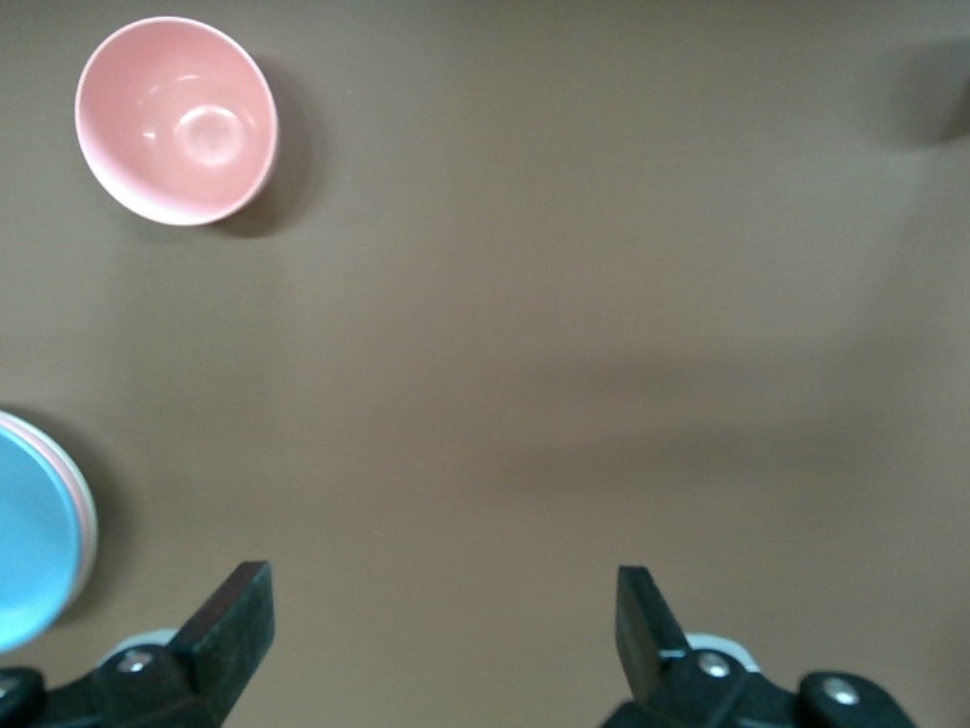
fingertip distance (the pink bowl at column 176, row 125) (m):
0.44
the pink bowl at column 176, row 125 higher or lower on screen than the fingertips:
higher
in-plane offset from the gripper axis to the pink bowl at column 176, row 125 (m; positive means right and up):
[-0.23, 0.21]
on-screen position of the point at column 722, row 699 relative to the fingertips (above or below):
below
